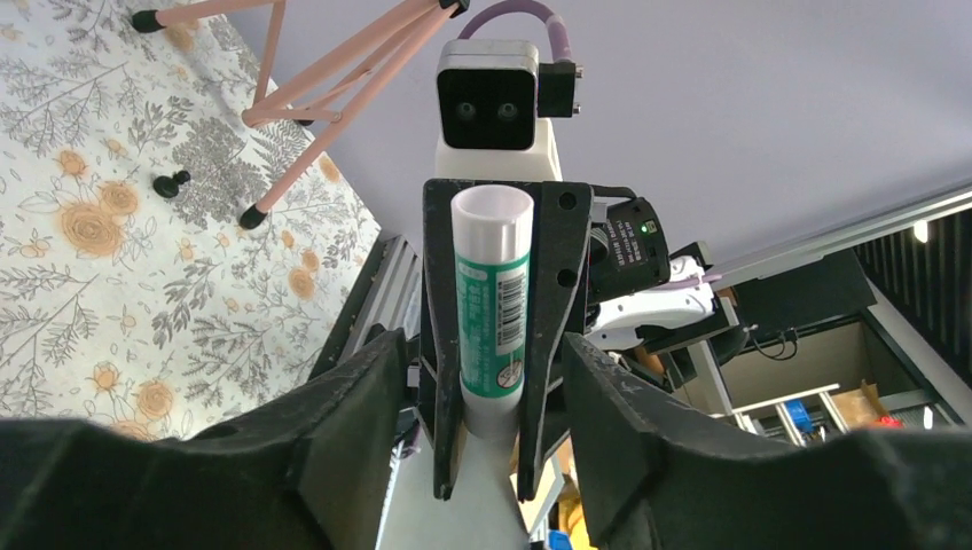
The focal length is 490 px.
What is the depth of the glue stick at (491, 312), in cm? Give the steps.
Actual size ≈ 1.8 cm
Opposite edges: (457, 312), (525, 312)
Size in pixels = 525 - 457 = 68 px
Depth = focal length * actual size / size in pixels = 490 * 1.8 / 68 = 13.0 cm
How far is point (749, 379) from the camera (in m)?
4.286
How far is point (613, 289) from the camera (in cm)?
29.2
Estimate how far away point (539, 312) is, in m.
0.178
